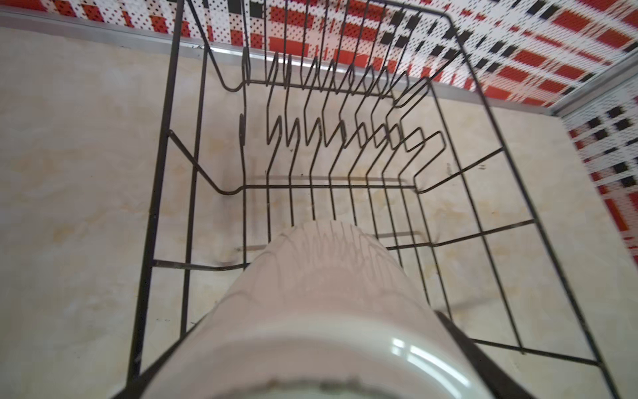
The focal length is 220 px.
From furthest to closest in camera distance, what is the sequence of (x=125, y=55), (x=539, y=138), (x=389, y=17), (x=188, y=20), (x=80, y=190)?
(x=539, y=138) > (x=389, y=17) > (x=188, y=20) > (x=125, y=55) > (x=80, y=190)

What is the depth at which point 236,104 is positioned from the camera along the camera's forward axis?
0.31 metres

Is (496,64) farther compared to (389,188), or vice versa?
(496,64)

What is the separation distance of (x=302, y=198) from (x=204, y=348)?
0.789 feet

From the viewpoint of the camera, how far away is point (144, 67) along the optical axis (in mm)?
294

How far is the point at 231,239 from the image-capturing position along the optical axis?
0.25 m

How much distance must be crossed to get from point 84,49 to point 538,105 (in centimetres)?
87.2

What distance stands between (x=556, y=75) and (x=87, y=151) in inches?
32.38

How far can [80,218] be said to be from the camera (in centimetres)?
22.1

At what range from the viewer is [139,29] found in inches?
13.20

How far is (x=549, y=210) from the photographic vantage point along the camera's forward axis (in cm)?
40.9

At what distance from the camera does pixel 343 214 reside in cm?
29.1

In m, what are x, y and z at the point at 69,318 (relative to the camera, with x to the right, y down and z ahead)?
(-0.222, 0.099, 0.195)

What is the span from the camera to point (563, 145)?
1.616ft

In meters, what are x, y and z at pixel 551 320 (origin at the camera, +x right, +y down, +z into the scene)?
(0.334, 0.169, 0.328)

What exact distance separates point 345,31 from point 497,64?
0.33 m

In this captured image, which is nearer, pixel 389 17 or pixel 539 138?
pixel 389 17
